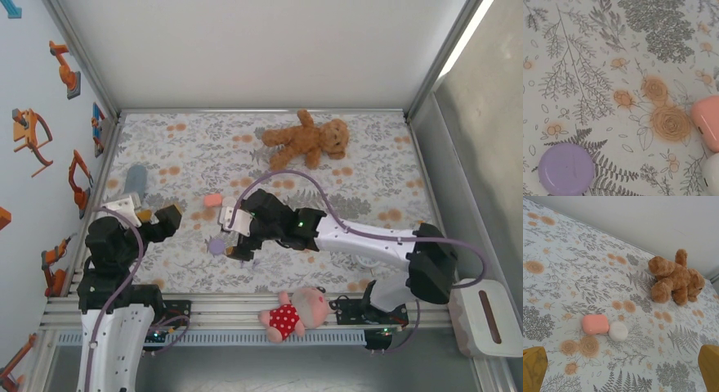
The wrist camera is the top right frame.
Question: What is the Euclidean distance between the round lilac charging case near (568, 170) and the coral case near (718, 122) in cm? Just the number.
Answer: 16.0

Question: Not the length, the width: how wide is the round lilac charging case near (568, 170) in cm? Just the number.
Answer: 5.0

Question: closer to camera: the coral case near (718, 122) or the round lilac charging case near (568, 170)?
Answer: round lilac charging case

